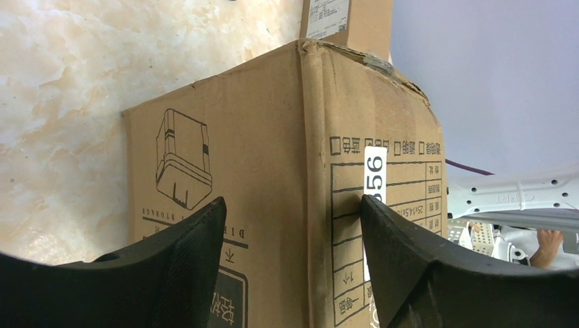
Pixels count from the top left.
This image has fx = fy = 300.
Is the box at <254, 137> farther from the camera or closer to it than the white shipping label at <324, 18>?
closer
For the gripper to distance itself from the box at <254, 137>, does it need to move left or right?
right
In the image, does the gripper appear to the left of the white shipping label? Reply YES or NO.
YES
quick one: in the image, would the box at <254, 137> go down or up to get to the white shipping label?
up
